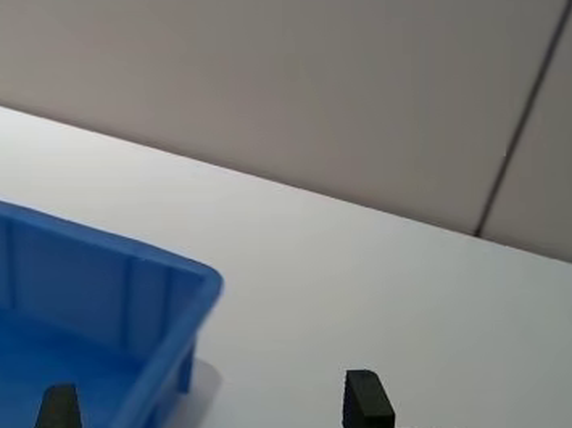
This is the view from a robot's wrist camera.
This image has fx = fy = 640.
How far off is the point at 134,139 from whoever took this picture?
I'd estimate 60.3 cm.

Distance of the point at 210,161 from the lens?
It's roughly 59.8 cm from the lens.

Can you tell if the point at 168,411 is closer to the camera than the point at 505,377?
Yes

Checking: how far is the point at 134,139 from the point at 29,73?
My estimate is 12.4 cm.

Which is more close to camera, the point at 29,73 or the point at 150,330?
The point at 150,330 is nearer.

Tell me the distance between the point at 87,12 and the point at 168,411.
Straight line: 38.7 cm.

